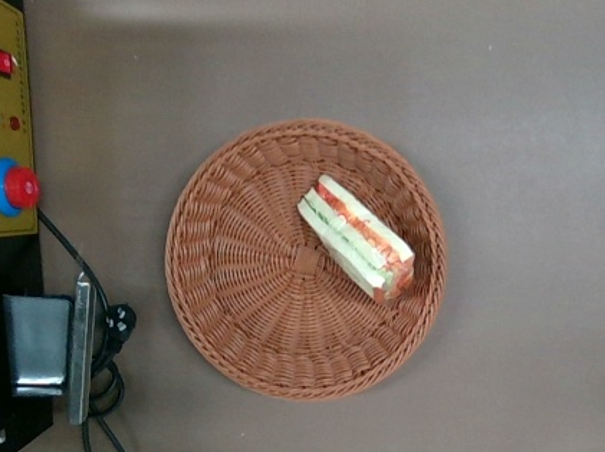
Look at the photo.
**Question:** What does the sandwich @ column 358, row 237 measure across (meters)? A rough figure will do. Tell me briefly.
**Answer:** Maybe 0.06 meters.

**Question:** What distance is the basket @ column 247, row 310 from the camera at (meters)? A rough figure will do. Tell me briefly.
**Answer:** Roughly 0.62 meters.

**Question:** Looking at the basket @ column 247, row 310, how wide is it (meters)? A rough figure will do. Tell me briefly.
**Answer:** The basket @ column 247, row 310: about 0.29 meters.

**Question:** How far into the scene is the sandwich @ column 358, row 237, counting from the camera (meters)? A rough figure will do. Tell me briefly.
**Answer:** 0.53 meters from the camera.

